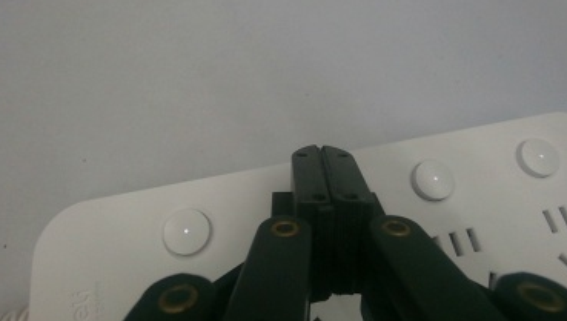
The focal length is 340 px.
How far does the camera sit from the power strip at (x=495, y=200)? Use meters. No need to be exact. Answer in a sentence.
The power strip at (x=495, y=200) sits 0.12 m from the camera.
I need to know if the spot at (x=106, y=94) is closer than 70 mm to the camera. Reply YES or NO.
NO
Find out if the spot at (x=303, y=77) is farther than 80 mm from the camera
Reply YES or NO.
YES
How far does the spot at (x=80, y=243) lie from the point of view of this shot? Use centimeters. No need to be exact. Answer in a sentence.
Seen from the camera, the spot at (x=80, y=243) lies at a depth of 10 cm.
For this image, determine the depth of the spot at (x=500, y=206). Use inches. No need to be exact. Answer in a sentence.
In camera coordinates, the spot at (x=500, y=206) has a depth of 5 in.
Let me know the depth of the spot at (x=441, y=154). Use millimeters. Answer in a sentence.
The distance from the camera to the spot at (x=441, y=154) is 120 mm.
